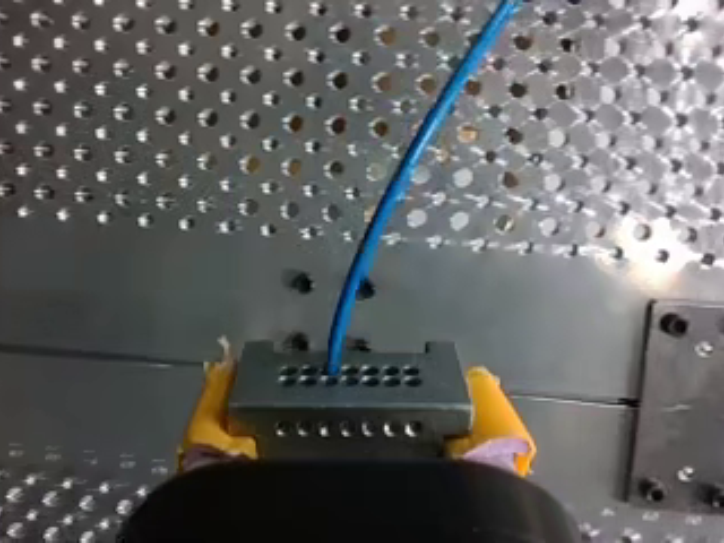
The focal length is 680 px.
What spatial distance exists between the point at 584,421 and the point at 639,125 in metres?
0.138

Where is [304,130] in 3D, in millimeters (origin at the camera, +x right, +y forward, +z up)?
(-27, 316, 65)

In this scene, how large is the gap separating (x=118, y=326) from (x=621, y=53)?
0.265 m

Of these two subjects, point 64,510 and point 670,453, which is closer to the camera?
point 670,453

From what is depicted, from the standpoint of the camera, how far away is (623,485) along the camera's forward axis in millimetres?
329

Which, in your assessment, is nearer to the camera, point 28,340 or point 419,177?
point 419,177

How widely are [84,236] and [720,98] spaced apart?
29.7 centimetres

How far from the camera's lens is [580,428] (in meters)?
0.326

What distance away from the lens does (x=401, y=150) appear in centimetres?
31.6

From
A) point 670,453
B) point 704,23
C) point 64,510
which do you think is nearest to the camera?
point 704,23

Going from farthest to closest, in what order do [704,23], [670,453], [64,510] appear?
[64,510] → [670,453] → [704,23]

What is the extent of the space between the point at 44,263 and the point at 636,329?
0.937 ft

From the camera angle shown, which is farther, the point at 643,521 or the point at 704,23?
the point at 643,521

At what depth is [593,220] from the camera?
12.36 inches

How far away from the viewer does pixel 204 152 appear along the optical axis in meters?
0.321

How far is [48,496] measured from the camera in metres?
0.350

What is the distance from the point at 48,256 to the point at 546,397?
0.825ft

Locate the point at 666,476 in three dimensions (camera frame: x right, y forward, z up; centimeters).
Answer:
(14.2, 32.2, -9.6)

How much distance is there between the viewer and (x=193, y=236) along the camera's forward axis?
0.326 meters

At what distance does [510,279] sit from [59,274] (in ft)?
0.718

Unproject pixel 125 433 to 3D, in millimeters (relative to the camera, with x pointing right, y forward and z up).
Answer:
(-121, 342, -83)

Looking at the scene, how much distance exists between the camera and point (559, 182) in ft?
1.027

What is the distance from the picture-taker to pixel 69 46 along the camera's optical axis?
31.8 cm
